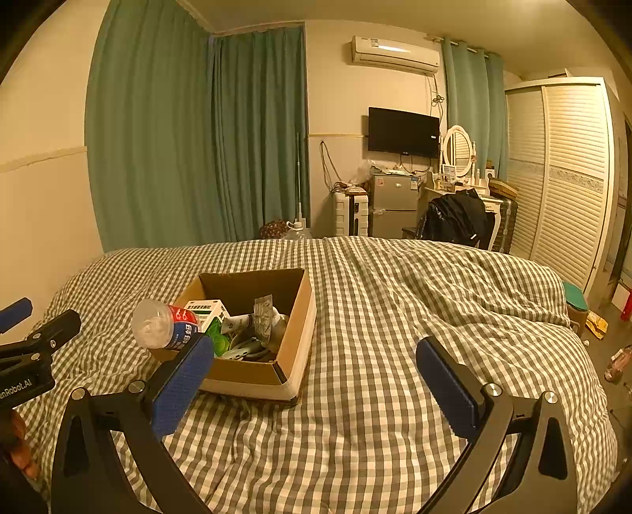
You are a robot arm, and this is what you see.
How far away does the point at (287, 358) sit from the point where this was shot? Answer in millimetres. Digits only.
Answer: 268
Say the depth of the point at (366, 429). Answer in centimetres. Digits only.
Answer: 23.8
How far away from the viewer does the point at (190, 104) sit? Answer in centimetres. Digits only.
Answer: 148.1
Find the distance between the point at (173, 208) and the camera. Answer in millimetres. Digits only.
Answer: 1441
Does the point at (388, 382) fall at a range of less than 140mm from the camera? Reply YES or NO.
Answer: NO.
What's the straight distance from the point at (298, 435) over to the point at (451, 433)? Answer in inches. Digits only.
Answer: 7.7
